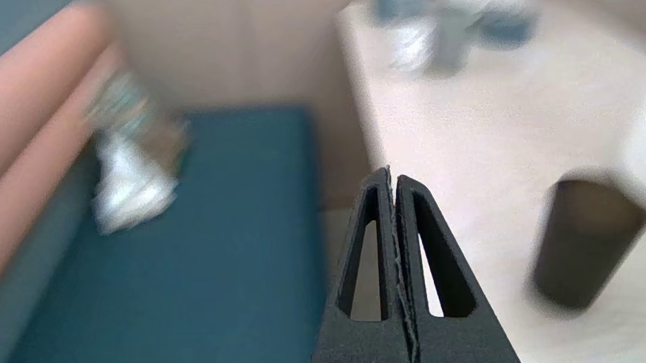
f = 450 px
[request] Between point x=106, y=88 and point x=259, y=305, which is further from where the shot was taken?
[reply] That's point x=106, y=88.
[request] please estimate depth for point x=71, y=305
I need it in centimetres.
[reply] About 83.3 cm from the camera.
[request] depth of point x=99, y=337
I need it in centimetres.
[reply] It's roughly 77.2 cm from the lens.
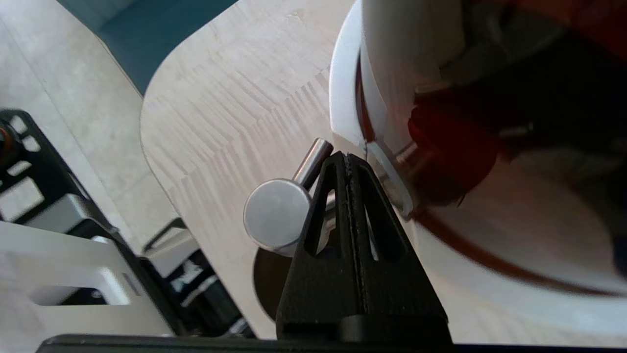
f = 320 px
[request] Between point x=93, y=163 and point x=183, y=147, which is further from where the shot was taken?
[reply] That's point x=93, y=163.
[request] please estimate depth for point x=190, y=77
I need it in centimetres.
[reply] About 46.3 cm from the camera.
[request] depth of point x=39, y=282
I need it in centimetres.
[reply] It's roughly 31.2 cm from the lens.
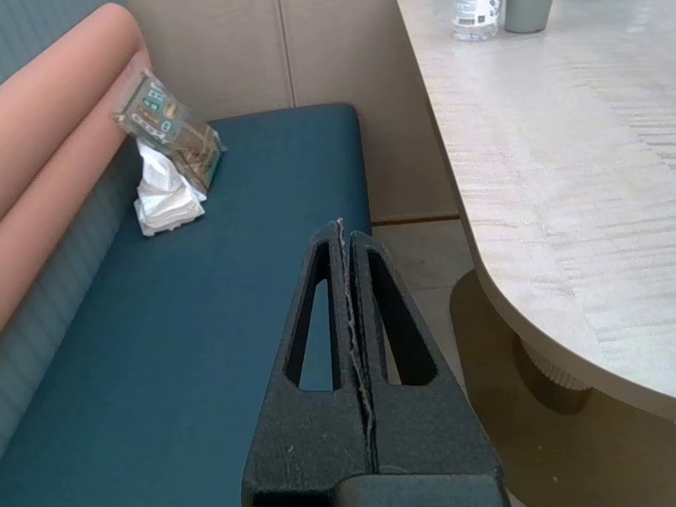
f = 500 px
[request] Between point x=455, y=67 and point x=548, y=201, which is further from where the shot was taken?
[reply] That's point x=455, y=67.
[request] please estimate depth for point x=134, y=306
I need it in centimetres.
[reply] About 83.7 cm from the camera.
[request] depth of point x=157, y=91
I need it in centimetres.
[reply] It's roughly 109.5 cm from the lens.
